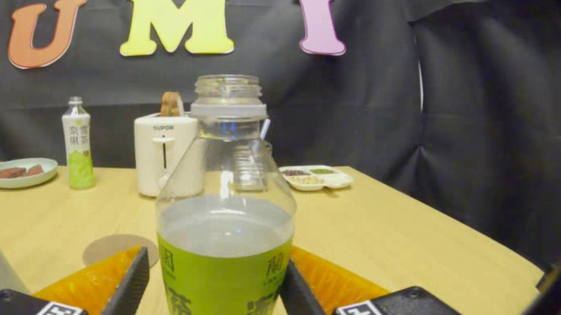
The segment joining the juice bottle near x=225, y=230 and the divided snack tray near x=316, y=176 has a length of 0.502 m.
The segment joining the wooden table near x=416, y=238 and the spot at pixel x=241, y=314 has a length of 0.326 m.
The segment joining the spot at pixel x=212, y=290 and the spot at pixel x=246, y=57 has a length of 0.751 m.
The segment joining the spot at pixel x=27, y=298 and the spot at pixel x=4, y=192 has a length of 0.535 m.
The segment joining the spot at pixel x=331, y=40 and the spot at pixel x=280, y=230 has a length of 0.841 m.
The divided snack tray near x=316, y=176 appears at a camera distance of 0.585 m.
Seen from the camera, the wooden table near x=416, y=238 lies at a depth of 0.333 m.
